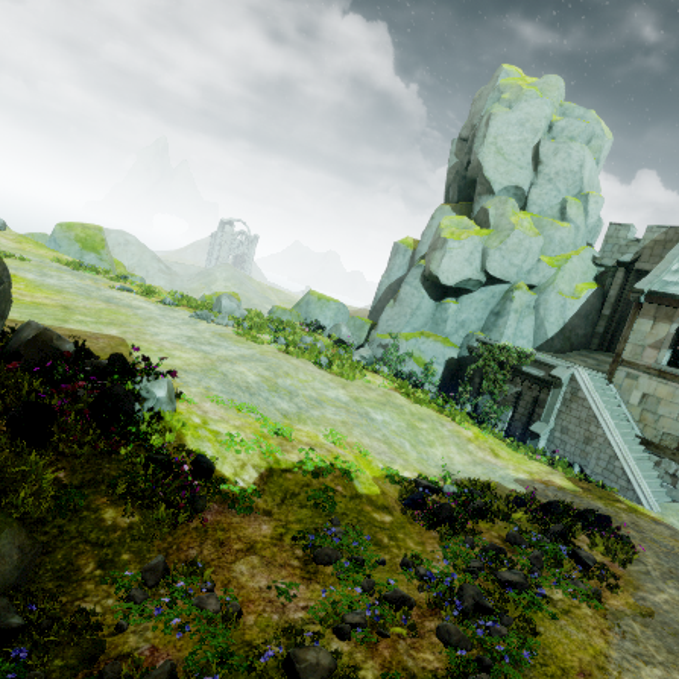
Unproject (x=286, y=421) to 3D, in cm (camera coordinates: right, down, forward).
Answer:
(-136, 220, 1279)

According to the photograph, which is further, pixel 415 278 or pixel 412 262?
pixel 412 262

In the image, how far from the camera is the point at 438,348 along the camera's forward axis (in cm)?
2606

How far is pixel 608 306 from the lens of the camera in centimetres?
2555

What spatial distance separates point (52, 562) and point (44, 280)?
1738 centimetres

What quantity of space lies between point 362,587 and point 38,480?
5117 mm

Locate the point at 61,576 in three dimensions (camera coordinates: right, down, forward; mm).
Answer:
(-3609, 3119, 6368)

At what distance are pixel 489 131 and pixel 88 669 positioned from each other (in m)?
31.1

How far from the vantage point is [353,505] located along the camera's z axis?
9960 millimetres

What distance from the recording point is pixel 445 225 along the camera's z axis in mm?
27329

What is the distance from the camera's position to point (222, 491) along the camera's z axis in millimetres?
8718

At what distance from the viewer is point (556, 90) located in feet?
97.0

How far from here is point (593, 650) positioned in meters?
7.19

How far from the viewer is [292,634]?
19.9 ft

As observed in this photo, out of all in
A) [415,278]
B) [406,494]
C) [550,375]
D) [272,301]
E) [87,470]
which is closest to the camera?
[87,470]

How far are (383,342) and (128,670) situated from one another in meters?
22.4

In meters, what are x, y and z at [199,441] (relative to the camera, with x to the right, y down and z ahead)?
(-2.64, 1.99, 9.40)

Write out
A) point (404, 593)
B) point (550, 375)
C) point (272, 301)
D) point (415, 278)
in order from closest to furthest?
point (404, 593) → point (550, 375) → point (415, 278) → point (272, 301)

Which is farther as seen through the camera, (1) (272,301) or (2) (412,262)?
(1) (272,301)

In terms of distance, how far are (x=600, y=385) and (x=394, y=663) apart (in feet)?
56.5

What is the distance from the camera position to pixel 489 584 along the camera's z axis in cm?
848

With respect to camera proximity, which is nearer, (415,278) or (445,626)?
(445,626)

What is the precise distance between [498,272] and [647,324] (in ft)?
26.3
